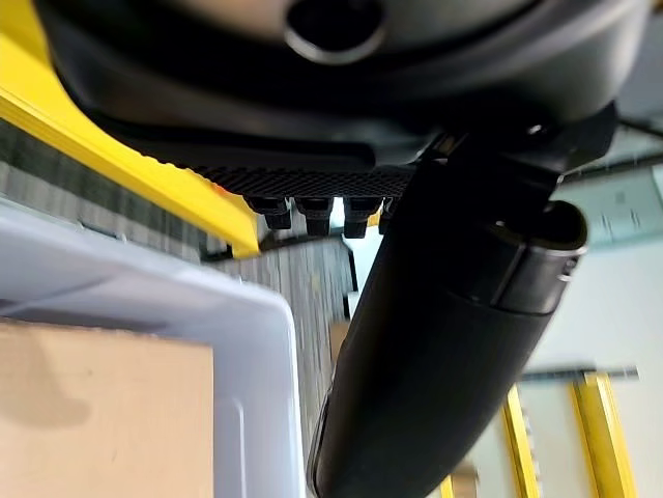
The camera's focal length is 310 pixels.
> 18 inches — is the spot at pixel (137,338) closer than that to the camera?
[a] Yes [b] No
a
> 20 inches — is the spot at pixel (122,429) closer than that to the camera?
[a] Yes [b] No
a
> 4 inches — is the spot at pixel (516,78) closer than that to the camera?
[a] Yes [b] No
a
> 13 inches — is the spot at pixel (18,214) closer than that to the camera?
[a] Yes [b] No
a
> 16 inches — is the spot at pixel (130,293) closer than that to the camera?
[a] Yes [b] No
a
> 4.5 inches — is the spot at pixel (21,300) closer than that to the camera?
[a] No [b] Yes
a
